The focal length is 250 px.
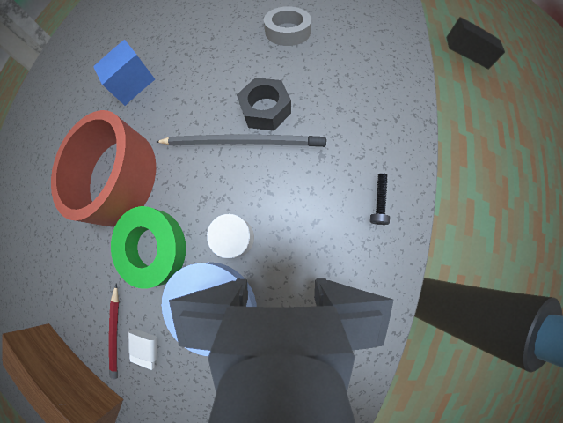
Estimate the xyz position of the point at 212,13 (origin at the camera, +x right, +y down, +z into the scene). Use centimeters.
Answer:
(-8.4, -24.1, 22.6)

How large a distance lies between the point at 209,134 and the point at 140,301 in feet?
0.514

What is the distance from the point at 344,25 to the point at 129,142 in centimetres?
24.7

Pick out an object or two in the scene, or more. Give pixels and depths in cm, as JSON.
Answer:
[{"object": "nut", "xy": [262, 92], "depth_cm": 19.3}, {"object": "plug", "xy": [142, 348], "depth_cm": 16.1}, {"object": "bolt", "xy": [381, 202], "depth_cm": 17.5}, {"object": "pencil", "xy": [246, 139], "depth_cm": 18.8}, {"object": "cylinder", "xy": [230, 236], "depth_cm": 16.4}]

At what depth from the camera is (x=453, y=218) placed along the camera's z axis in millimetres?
938

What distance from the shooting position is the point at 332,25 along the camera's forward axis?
0.215 meters

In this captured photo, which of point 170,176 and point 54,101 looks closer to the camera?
point 170,176

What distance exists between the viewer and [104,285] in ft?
0.597

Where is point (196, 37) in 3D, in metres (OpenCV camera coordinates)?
(-0.096, -0.196, 0.220)

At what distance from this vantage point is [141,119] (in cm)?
20.5

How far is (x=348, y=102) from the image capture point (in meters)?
0.199

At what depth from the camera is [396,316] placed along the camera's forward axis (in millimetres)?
170

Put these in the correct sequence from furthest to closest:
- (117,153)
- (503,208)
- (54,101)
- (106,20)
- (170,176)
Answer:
(503,208) → (106,20) → (54,101) → (170,176) → (117,153)

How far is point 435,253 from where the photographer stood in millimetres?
920

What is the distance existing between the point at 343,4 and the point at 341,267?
29.9 cm

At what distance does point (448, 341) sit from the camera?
33.56 inches

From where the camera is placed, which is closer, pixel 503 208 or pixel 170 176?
pixel 170 176

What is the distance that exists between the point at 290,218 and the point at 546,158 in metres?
2.012
